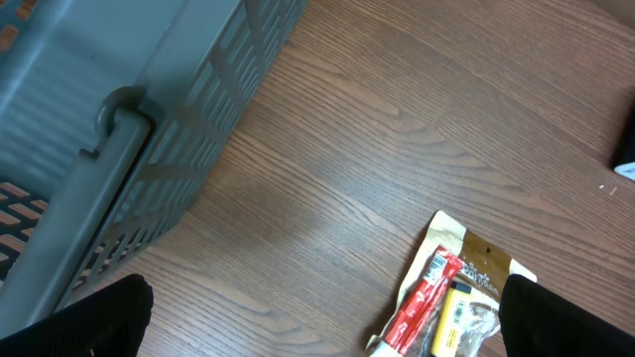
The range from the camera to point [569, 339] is 7.2 centimeters.
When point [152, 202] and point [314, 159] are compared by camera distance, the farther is point [314, 159].
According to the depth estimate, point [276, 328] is 38.1 centimeters from the camera.
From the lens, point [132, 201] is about 17.6 centimeters away.
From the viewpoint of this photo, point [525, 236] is 40.6 centimeters away.
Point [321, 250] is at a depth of 38.6 centimeters.
